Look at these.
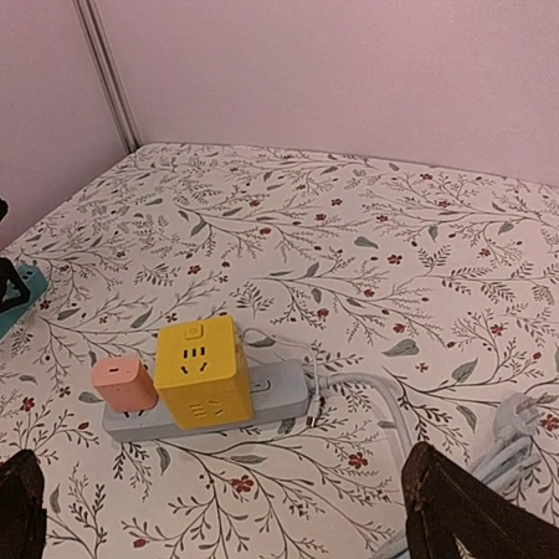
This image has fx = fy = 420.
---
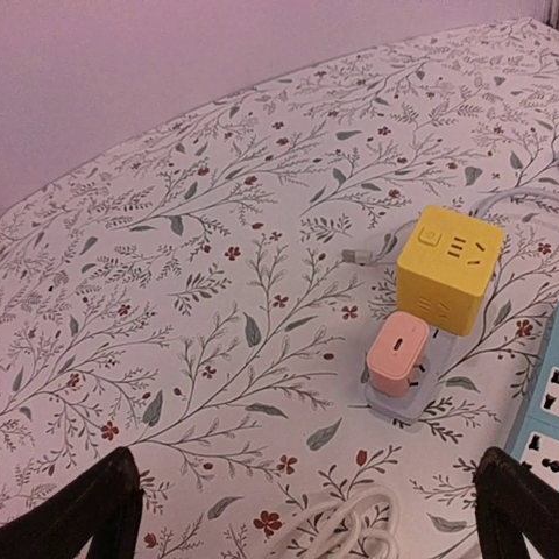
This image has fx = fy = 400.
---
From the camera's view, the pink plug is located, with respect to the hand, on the right.
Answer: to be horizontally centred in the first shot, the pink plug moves right.
